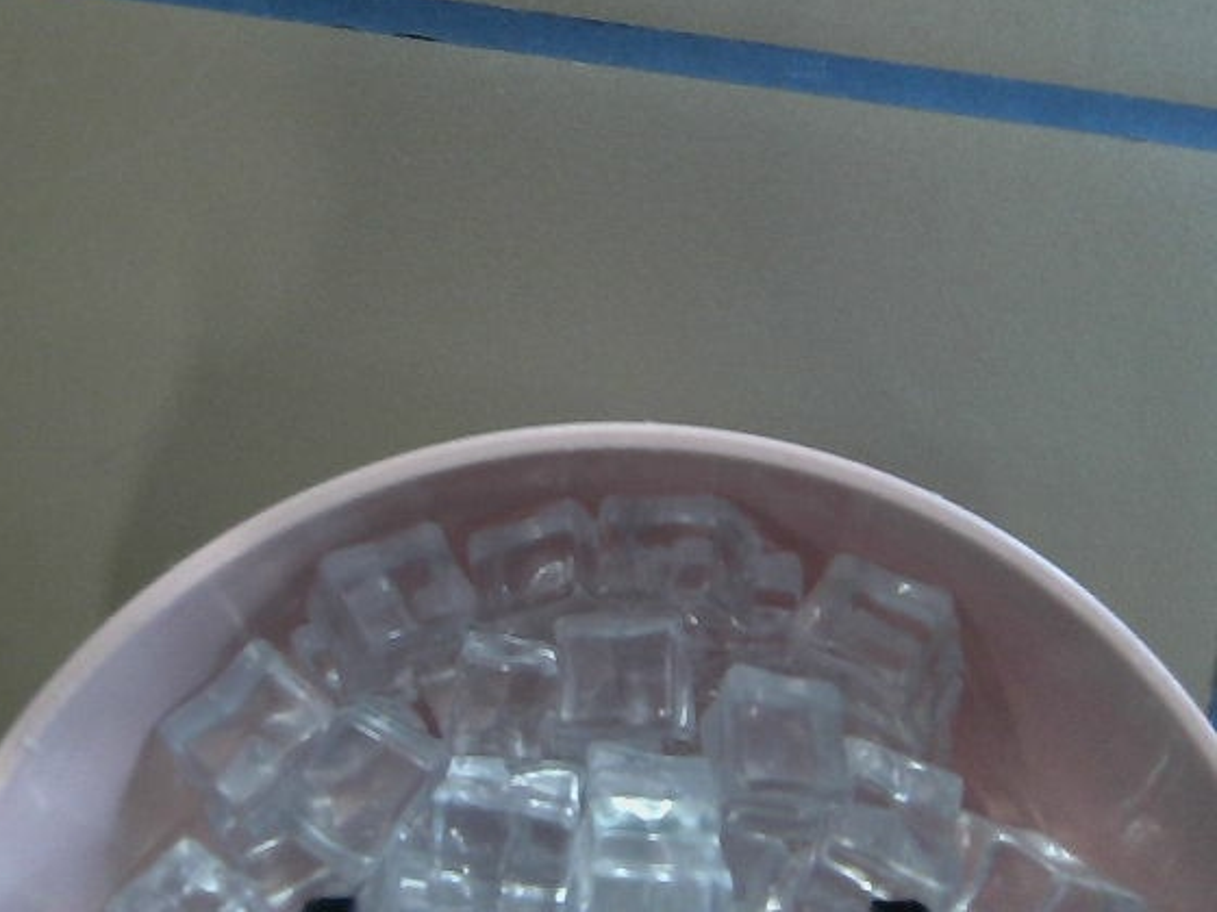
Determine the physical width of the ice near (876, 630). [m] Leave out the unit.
0.030
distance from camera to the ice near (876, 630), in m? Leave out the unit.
0.176
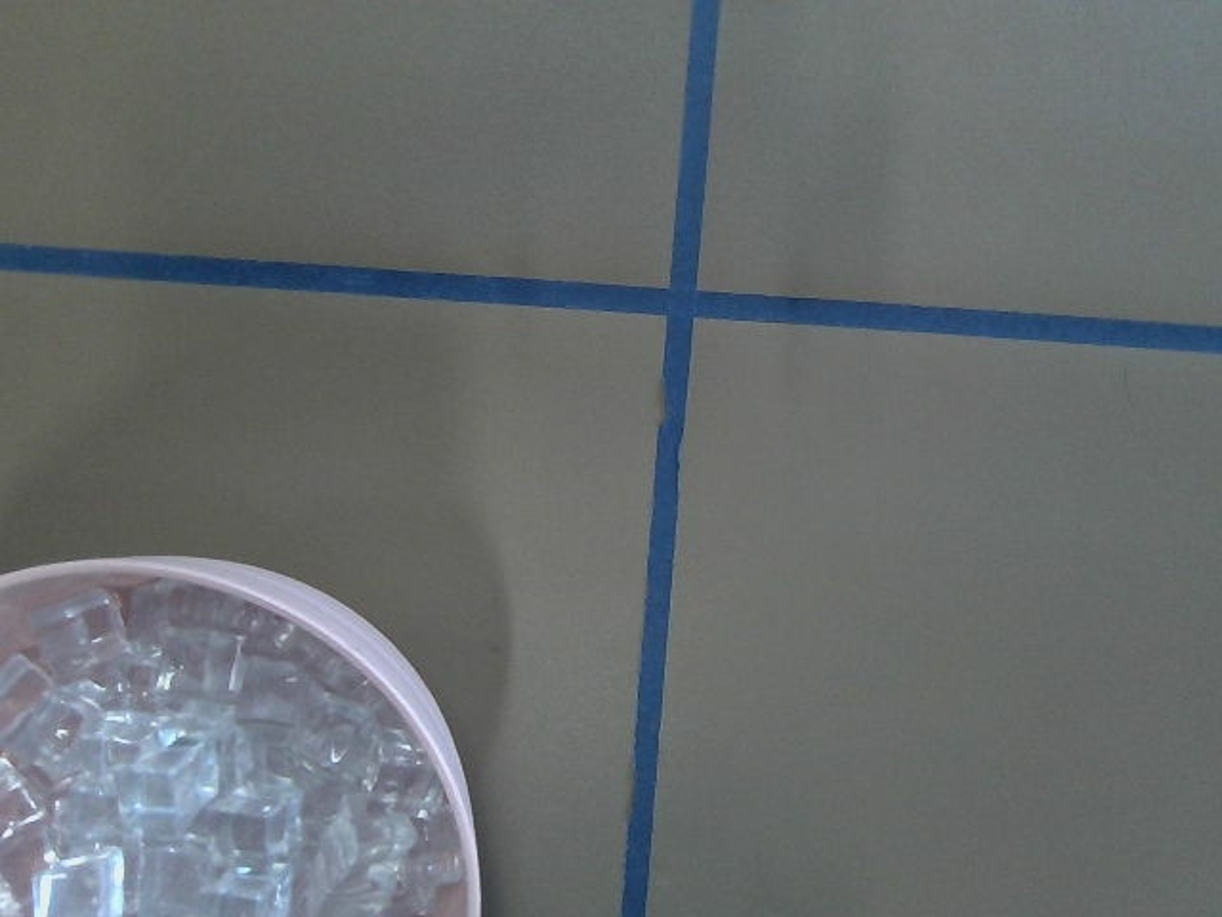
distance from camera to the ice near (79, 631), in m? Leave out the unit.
0.296
